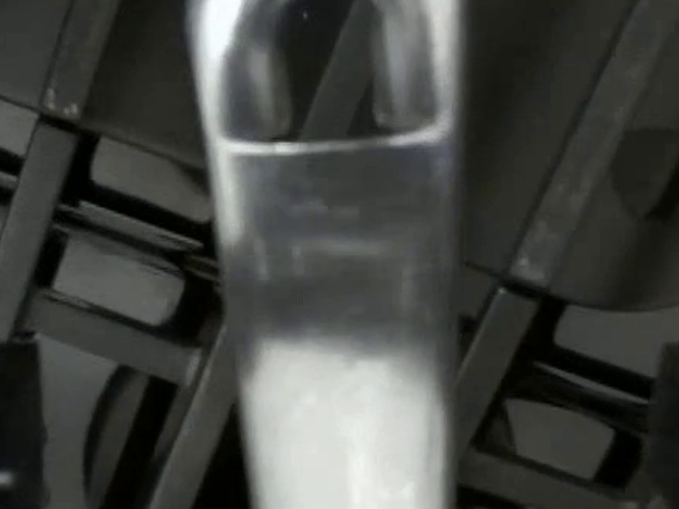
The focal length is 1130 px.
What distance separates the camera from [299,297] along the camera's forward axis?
0.138m

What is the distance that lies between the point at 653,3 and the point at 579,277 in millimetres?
59

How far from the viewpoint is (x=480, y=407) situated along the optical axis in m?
0.261

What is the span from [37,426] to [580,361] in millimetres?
157

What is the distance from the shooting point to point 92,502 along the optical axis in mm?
269

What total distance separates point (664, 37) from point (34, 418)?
154 mm

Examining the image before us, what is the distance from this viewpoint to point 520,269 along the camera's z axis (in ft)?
0.817

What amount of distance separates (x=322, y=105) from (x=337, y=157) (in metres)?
0.099

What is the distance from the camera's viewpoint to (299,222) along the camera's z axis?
0.134 meters

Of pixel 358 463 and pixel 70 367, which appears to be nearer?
pixel 358 463

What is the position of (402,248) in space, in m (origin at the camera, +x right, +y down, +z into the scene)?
(0.007, -0.001, 0.137)

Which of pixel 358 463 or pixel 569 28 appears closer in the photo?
pixel 358 463

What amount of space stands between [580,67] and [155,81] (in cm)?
8.6

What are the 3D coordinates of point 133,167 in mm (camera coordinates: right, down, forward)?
(-44, -19, 240)

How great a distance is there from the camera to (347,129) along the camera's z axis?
229 millimetres

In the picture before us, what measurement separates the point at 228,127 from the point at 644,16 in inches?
5.15

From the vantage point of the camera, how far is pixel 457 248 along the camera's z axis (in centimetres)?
14.2

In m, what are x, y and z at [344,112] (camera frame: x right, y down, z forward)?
(0.000, -0.028, 0.229)

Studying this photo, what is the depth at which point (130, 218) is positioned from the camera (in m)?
0.245

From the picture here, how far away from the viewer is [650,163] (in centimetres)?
24.8
